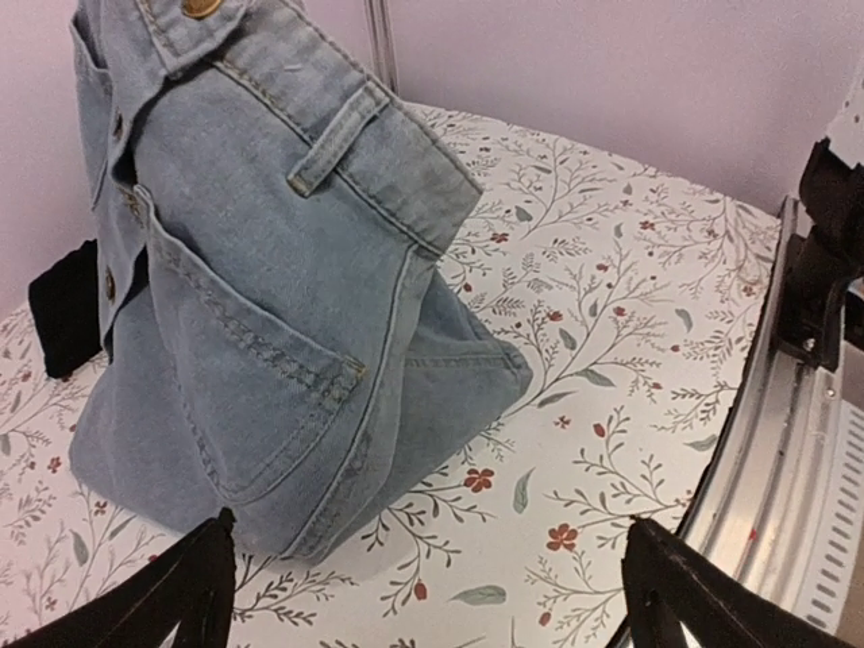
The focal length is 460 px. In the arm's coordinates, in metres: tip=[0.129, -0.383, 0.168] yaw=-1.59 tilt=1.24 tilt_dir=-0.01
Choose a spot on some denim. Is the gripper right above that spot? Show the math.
Denim: pixel (299, 370)
Going straight down, the gripper lands at: (444, 630)
Offset right in the image: about -0.052 m
Offset up in the image: about 0.078 m
Image right, in the arm's axes = (cos(yaw), sin(yaw)) = (cos(-1.59), sin(-1.59)) = (-0.019, -1.000)
Image up, in the arm's axes = (-sin(yaw), cos(yaw)) = (1.000, -0.019)
Move = offset right * image right + offset up * image up = -0.052 * (-0.019, -1.000) + 0.078 * (1.000, -0.019) = (0.079, 0.051) m
Goal = tip + move = (0.129, -0.383) + (0.079, 0.051) = (0.208, -0.332) m
Length of the move = sqrt(0.079^2 + 0.051^2) = 0.094 m
Lined up (within 0.02 m)? 0.094 >= 0.02, so no
